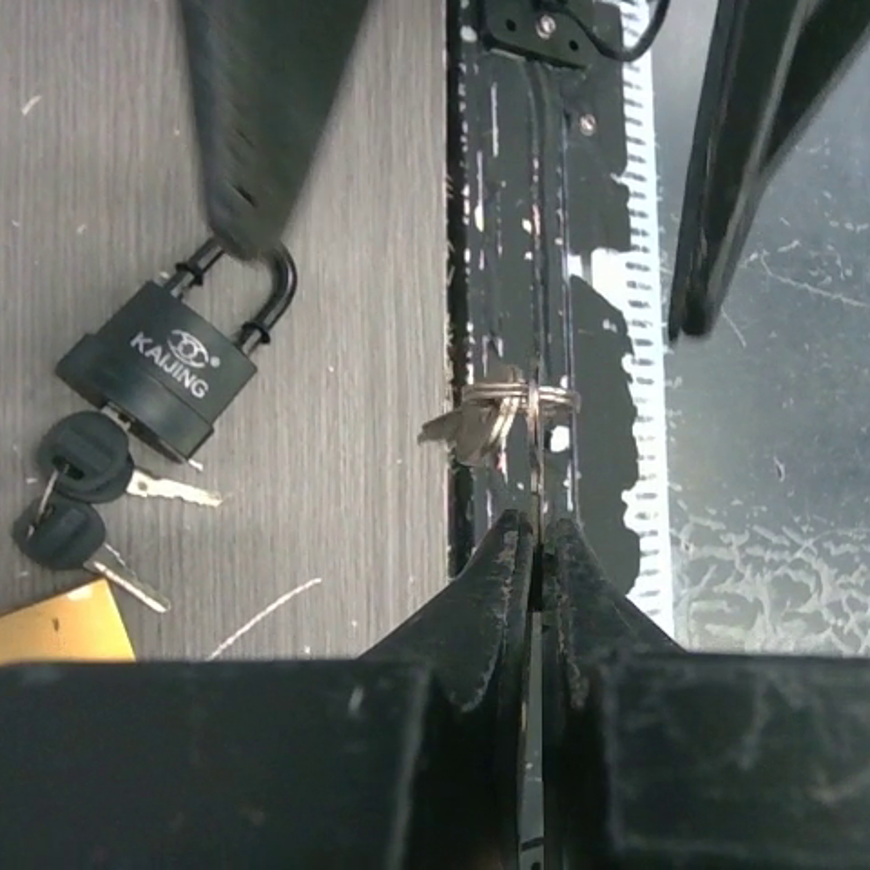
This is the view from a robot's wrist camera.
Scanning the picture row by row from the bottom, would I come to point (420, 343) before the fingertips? No.
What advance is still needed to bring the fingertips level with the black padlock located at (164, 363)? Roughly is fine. 0.13 meters.
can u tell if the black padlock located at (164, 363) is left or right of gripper Left.
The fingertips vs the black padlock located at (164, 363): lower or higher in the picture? Lower.
